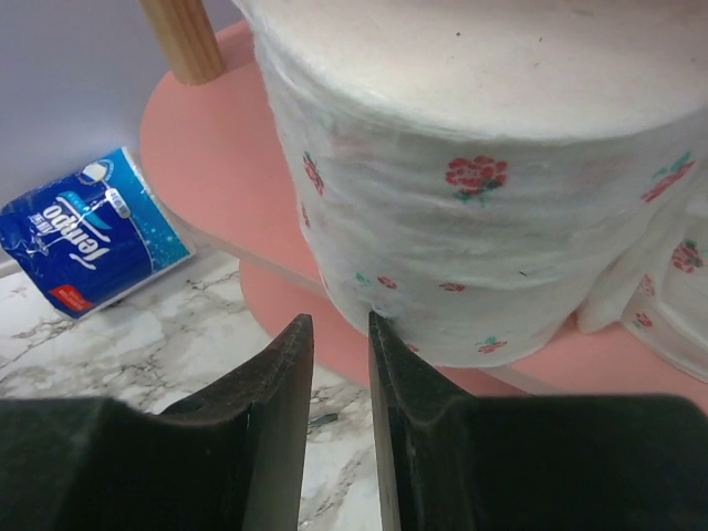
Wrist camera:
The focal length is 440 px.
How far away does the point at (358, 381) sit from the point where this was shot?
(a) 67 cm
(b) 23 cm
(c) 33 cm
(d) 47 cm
c
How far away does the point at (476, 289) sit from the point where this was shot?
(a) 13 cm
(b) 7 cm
a
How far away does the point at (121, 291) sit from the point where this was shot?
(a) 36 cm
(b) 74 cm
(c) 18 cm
a
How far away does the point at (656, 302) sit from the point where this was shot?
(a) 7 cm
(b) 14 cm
b
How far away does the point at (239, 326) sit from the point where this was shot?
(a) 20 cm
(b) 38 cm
b
